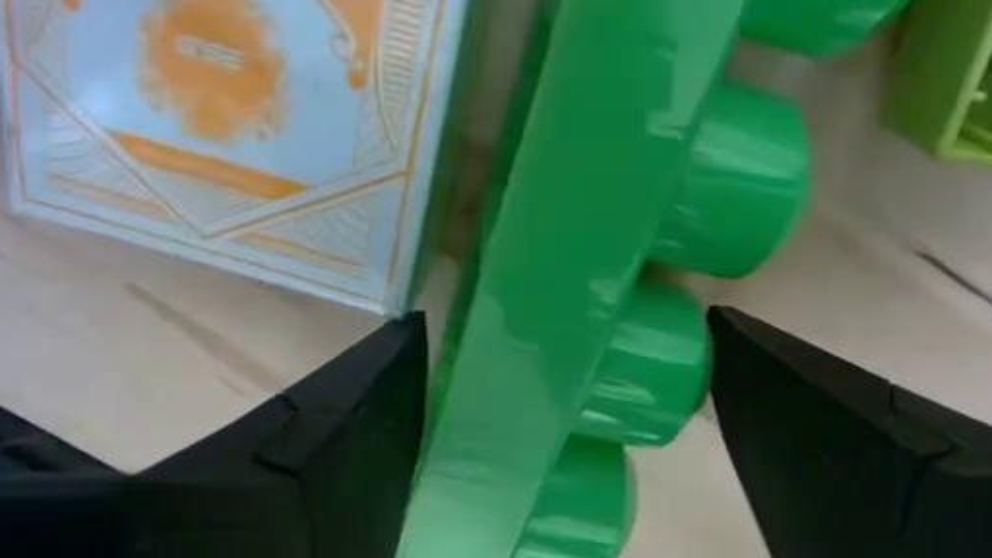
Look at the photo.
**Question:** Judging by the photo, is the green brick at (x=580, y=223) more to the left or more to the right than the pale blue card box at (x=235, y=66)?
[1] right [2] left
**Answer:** [1]

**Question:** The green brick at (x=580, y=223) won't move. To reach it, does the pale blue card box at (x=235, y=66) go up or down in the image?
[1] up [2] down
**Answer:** [2]

